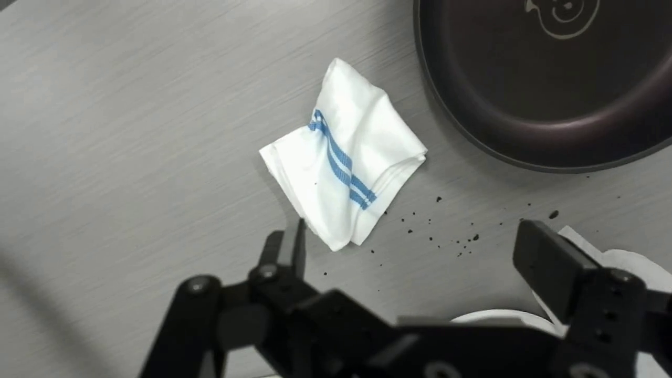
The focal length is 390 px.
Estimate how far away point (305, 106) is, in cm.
42.0
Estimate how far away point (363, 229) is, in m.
0.452
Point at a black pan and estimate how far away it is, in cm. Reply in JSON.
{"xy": [547, 69], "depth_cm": 39.0}
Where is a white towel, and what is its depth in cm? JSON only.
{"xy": [342, 163], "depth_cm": 41.2}
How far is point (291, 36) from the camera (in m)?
0.395
